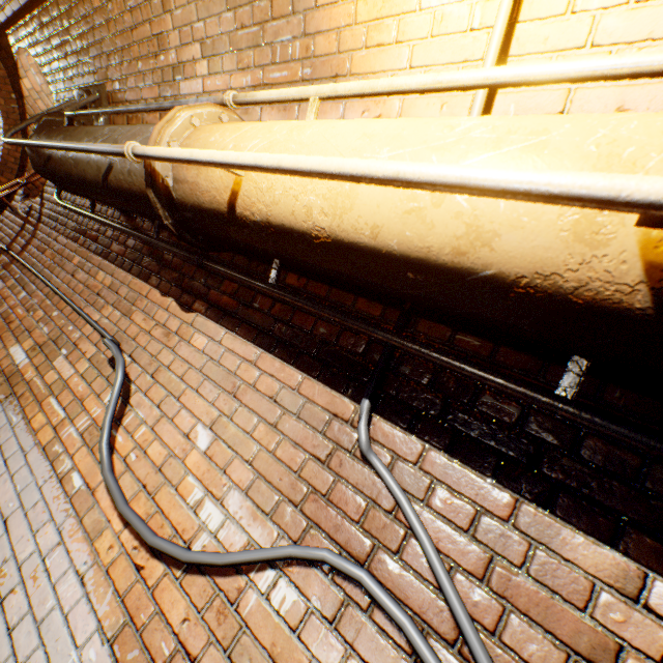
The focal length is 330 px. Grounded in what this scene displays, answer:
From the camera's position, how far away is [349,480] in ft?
4.15

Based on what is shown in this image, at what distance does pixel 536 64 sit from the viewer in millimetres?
762

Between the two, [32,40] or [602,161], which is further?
[32,40]

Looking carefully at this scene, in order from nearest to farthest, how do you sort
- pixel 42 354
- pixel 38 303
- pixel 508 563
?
pixel 508 563
pixel 42 354
pixel 38 303

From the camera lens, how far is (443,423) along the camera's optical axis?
3.95 feet

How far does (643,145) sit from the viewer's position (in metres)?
0.52

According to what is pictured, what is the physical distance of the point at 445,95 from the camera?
1.30 meters

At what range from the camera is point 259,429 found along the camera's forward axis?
4.99 ft

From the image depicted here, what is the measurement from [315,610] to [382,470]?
0.49 meters

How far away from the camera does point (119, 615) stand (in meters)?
1.24

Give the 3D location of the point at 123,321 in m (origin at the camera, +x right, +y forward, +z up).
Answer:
(-1.49, 2.37, 0.07)

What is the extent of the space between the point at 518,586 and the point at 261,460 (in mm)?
986

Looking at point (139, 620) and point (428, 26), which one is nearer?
point (139, 620)

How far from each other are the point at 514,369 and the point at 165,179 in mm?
1467

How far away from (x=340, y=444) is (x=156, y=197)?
1.24 metres

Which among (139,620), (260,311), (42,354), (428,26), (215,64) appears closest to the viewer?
(139,620)

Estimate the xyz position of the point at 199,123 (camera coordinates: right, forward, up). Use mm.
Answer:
(-519, 1304, 817)

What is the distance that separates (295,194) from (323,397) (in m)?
0.86

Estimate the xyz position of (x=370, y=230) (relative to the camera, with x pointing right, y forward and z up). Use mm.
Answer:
(93, 797, 243)

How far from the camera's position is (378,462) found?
1214 mm

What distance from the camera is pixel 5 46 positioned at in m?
4.44

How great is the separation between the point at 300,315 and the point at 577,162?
1.27 meters
